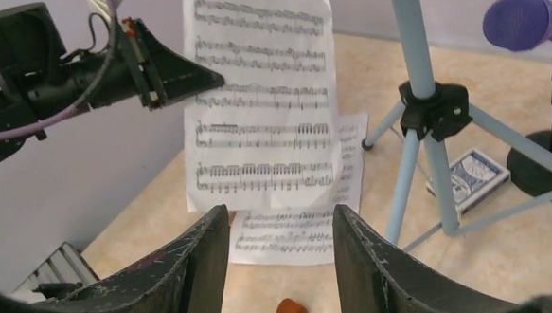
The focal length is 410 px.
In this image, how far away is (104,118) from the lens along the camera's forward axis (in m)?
0.806

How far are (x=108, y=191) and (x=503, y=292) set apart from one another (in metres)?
0.730

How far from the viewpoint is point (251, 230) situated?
65.9cm

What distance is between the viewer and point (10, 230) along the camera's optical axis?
0.751 metres

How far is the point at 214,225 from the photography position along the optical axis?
12.0 centimetres

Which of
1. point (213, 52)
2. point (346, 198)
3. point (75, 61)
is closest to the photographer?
point (75, 61)

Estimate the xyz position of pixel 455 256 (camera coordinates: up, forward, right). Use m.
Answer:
(-0.125, 0.503, 0.225)

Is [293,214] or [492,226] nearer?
[492,226]

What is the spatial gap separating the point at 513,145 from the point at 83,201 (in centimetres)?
76.5

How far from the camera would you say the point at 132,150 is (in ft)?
2.839

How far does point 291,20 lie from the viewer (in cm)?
53.7

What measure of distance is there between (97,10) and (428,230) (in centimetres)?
47.9

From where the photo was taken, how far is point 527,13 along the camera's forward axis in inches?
12.29

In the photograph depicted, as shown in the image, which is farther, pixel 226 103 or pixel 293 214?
pixel 293 214

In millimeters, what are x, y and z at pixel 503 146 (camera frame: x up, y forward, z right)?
(14, 575, 328)

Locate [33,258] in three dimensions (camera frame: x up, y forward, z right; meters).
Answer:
(-0.195, 0.795, -0.463)

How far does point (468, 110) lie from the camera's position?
0.331 metres

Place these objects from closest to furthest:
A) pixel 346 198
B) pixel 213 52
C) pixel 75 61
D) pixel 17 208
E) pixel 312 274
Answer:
pixel 75 61 → pixel 213 52 → pixel 312 274 → pixel 346 198 → pixel 17 208

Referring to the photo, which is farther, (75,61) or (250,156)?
(250,156)

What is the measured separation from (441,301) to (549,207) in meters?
0.529

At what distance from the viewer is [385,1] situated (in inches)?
31.78

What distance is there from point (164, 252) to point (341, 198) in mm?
542

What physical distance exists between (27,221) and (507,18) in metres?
0.816
